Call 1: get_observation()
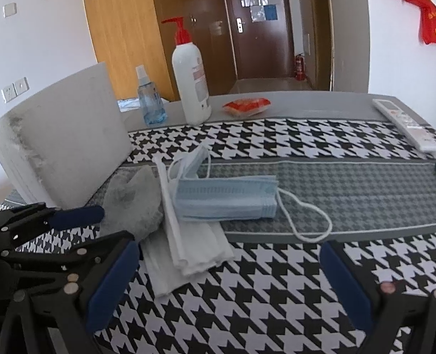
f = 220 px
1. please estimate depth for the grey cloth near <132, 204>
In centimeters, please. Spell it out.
Twenty-one centimetres.
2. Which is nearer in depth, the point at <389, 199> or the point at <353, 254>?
The point at <353, 254>.
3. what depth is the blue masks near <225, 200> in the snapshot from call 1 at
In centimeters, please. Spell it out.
Eighteen centimetres.
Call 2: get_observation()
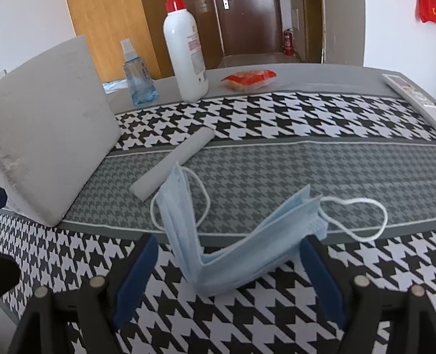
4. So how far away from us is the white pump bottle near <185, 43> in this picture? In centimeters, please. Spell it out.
Twenty-six centimetres.
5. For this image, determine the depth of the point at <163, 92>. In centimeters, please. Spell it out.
Thirty-nine centimetres.
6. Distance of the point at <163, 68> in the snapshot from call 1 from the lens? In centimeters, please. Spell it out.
One hundred thirty-two centimetres.
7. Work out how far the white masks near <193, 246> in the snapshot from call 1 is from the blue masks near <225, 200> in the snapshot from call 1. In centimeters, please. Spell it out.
Five centimetres.
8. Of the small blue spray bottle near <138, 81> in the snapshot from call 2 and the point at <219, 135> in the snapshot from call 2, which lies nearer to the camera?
The point at <219, 135> in the snapshot from call 2.
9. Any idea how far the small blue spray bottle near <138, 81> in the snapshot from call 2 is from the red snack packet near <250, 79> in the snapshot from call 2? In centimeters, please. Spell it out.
Nineteen centimetres.
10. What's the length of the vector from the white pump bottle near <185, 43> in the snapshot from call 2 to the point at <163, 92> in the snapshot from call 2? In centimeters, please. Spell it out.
Fourteen centimetres.
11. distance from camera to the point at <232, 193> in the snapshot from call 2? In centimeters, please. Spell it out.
Eighteen centimetres.
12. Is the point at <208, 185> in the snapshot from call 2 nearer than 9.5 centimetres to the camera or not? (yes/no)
No.
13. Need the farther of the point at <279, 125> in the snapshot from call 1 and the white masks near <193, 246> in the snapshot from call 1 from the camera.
The point at <279, 125> in the snapshot from call 1.
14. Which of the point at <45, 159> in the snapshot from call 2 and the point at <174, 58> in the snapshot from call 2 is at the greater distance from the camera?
The point at <174, 58> in the snapshot from call 2.
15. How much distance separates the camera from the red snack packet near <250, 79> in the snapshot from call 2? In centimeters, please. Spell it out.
Thirty centimetres.
